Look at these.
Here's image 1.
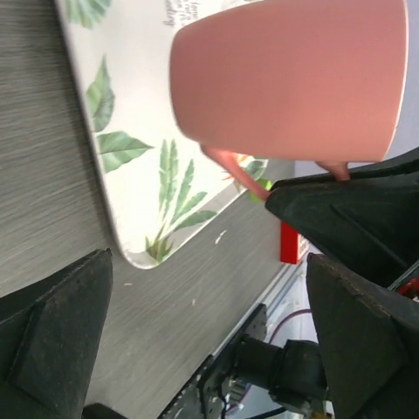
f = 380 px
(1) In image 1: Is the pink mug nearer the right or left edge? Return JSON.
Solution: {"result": "right"}
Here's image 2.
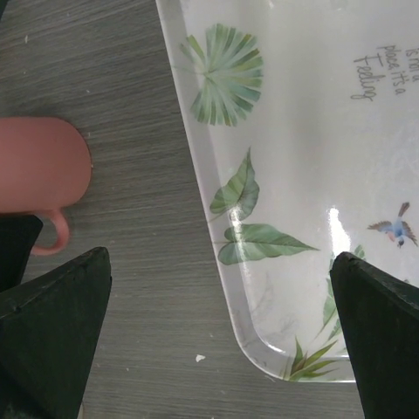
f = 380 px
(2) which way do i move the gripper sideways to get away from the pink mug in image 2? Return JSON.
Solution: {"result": "right"}
